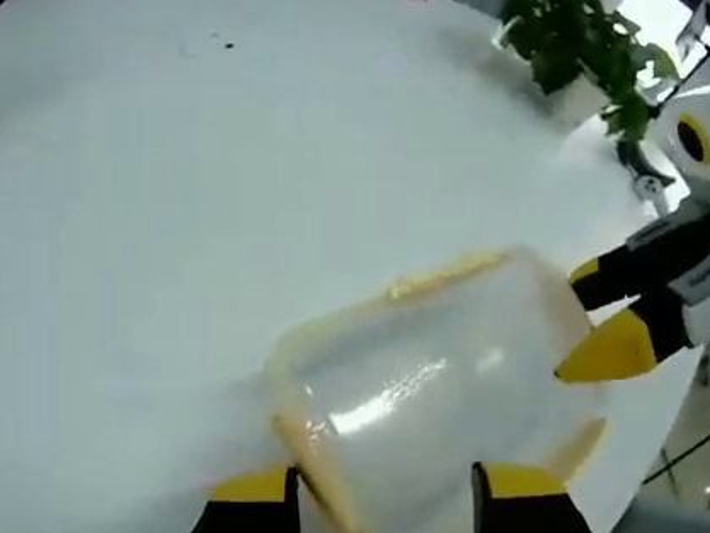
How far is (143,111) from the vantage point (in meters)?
0.249

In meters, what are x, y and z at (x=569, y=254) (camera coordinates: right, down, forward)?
(0.229, -0.017, 0.341)

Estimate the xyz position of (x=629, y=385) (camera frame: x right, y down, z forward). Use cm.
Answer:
(27.8, 11.6, 27.5)

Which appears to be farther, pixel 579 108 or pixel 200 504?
pixel 579 108

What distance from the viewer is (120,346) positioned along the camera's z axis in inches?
6.34

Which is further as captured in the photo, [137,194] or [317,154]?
[317,154]

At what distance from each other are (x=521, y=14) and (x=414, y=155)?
43.2 centimetres

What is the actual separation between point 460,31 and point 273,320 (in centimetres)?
78.2

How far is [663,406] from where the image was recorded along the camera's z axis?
0.929 feet

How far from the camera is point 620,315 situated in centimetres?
12.9

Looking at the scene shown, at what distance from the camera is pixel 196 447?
0.150 metres

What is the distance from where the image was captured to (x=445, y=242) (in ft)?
0.911

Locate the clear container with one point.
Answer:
[431,401]

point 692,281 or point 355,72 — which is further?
point 355,72

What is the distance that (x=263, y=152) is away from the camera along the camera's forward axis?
10.40 inches

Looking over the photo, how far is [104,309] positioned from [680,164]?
451.6cm

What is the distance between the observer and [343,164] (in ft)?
0.936

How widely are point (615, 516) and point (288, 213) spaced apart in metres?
0.366
